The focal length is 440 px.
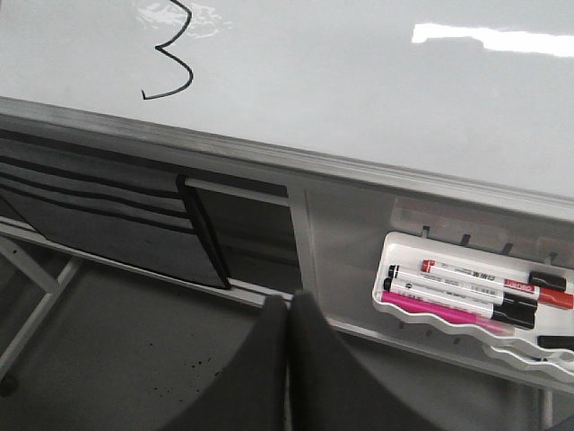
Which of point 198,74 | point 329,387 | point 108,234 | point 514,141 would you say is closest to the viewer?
point 329,387

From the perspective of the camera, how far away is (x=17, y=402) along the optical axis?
3.675ft

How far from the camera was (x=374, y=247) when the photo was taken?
0.516 m

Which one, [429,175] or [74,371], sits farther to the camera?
[74,371]

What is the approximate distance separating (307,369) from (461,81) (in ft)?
0.969

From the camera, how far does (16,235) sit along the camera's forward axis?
2.962 feet

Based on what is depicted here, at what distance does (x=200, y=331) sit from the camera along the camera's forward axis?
1183 mm

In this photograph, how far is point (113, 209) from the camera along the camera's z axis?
0.636 meters

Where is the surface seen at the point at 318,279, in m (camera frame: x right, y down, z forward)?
(0.040, 0.105, 0.626)

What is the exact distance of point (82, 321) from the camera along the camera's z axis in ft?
4.057

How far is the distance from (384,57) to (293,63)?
0.072 metres

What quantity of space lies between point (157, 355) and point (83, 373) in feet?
0.634

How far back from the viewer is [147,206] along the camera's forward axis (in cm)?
59.7

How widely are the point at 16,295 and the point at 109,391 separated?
381 mm

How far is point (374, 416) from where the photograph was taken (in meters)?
0.064

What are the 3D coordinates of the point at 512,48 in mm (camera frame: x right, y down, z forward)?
(152, -108, 304)

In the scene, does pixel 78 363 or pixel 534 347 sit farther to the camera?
pixel 78 363
